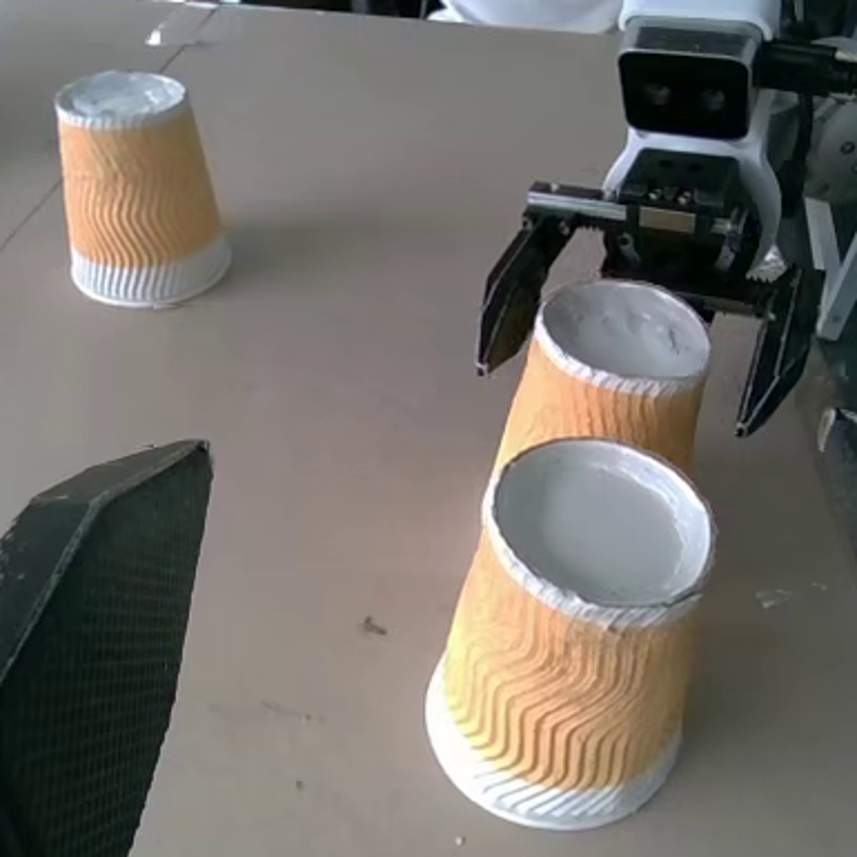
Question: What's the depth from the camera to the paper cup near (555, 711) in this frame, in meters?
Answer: about 0.207 m

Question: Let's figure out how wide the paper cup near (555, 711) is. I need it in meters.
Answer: about 0.057 m

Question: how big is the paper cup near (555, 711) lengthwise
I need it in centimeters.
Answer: about 10.3 cm

